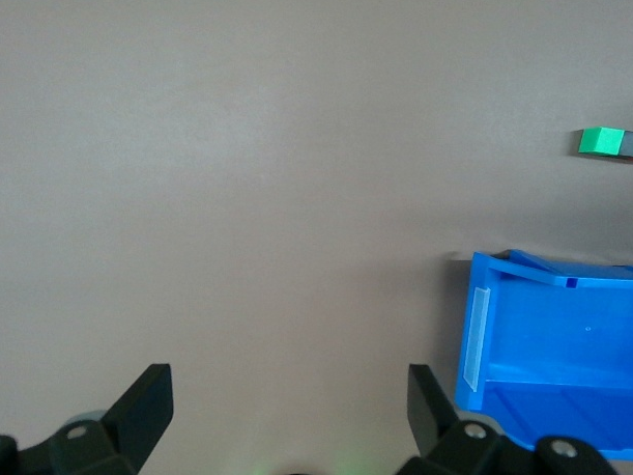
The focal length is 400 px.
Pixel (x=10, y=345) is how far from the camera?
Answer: 0.67 metres from the camera.
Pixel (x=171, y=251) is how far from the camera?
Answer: 0.63 metres from the camera.
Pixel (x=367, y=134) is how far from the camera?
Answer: 0.59 metres from the camera.
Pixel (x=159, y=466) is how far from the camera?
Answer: 0.70 metres from the camera.
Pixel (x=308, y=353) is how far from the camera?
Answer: 0.66 metres from the camera.
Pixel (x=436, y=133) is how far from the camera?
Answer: 0.59 metres from the camera.
